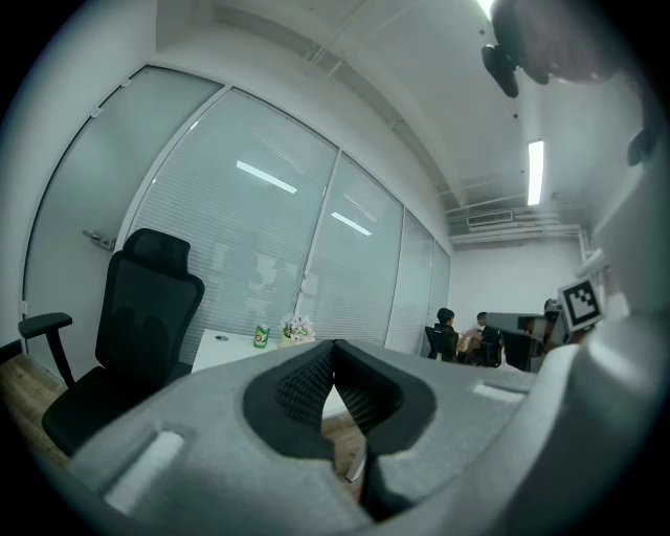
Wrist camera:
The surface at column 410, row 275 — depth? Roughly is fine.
2.0 m.

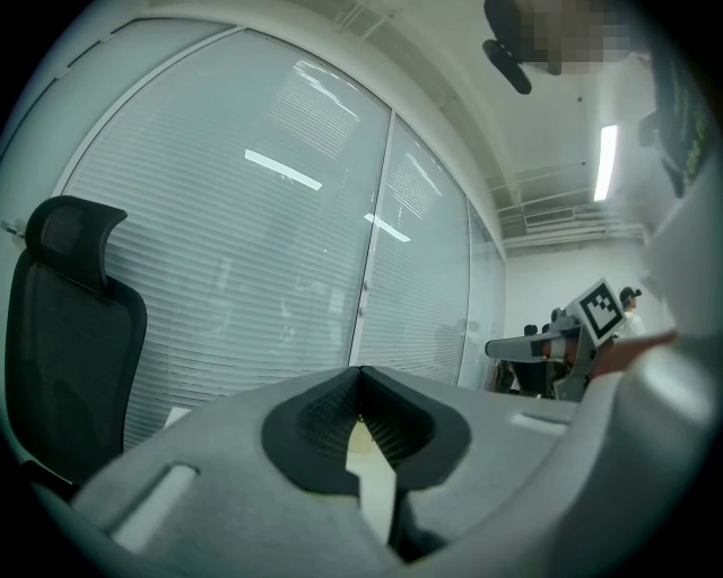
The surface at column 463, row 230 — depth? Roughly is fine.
1.3 m.

